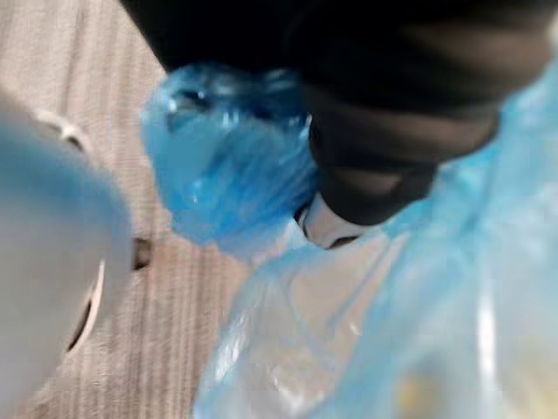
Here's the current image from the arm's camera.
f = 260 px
Q1. Where along the depth axis is point (13, 29), counting from the camera? Reply in plain English.
A1. Relative to the camera, point (13, 29) sits at a depth of 44.6cm.

Q2. Tell me which of point (239, 128) and point (132, 285) is more distant from the lens. Reply in plain English.
A2. Out of point (239, 128) and point (132, 285), the one further from the camera is point (132, 285).

Q3. Tell me the distance between the camera and point (200, 96). Reply in plain English.
A3. The depth of point (200, 96) is 7.0cm.

